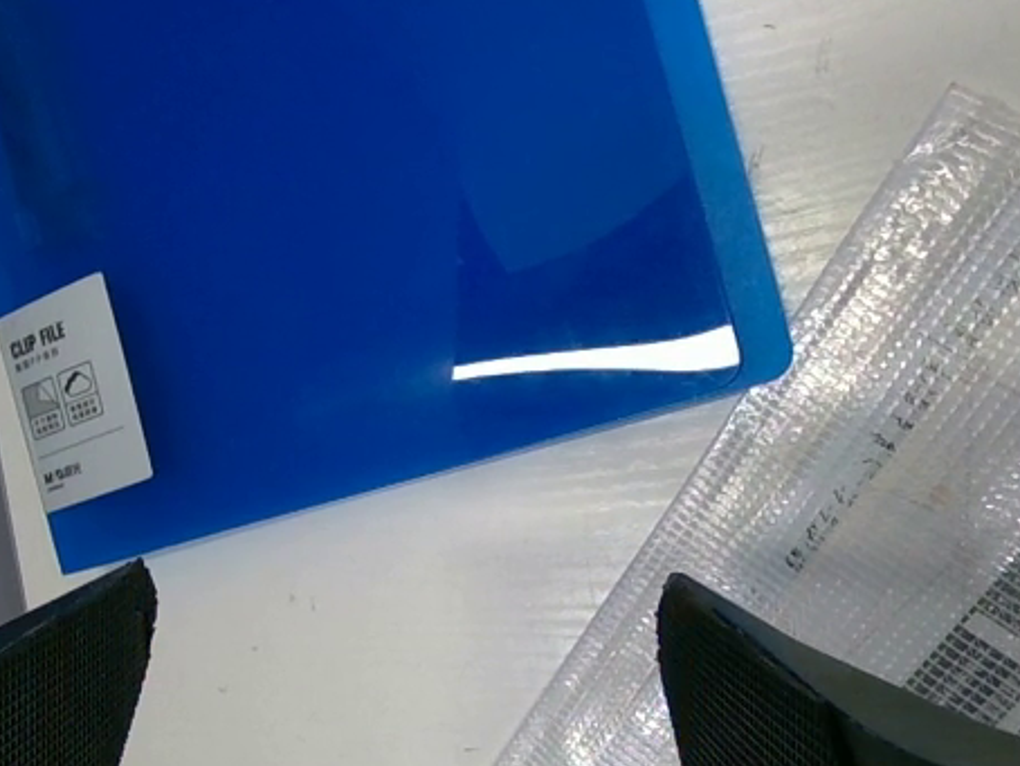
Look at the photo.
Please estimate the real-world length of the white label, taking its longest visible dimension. 7.1 cm
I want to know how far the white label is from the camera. 29.7 cm
